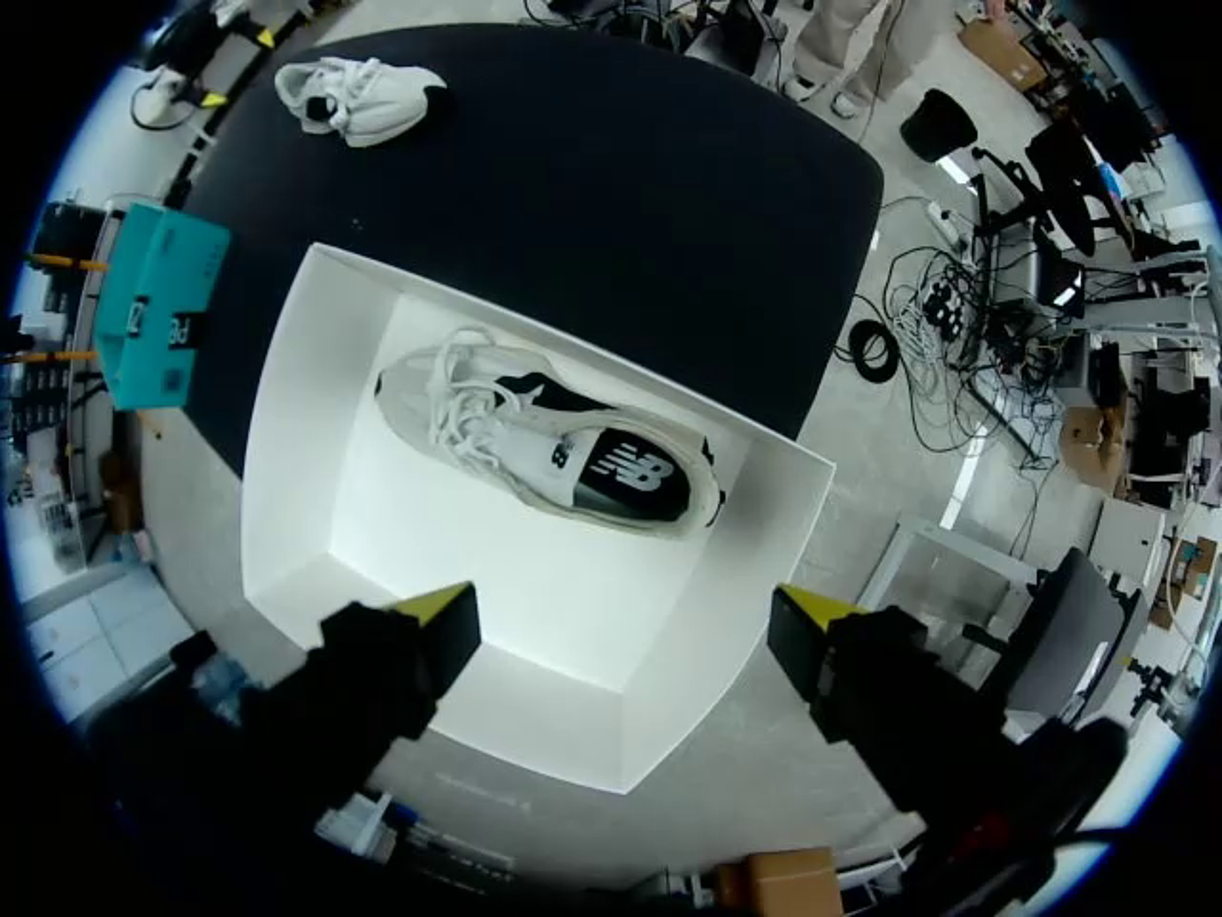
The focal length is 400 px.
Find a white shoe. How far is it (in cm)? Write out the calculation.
Pixel: (482, 405)
Edge pixels: (521, 499), (574, 392)
Size in pixels = √((574 − 521)² + (499 − 392)²) = 119 px
Actual size ≈ 8.4 cm
Depth = focal length × actual size ÷ size in pixels = 400 × 8.4 ÷ 119 = 28.2 cm
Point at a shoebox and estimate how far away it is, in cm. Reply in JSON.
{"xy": [617, 631], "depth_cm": 37.3}
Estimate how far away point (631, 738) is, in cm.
30.5
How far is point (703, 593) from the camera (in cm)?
32.5
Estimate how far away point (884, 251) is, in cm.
102.2
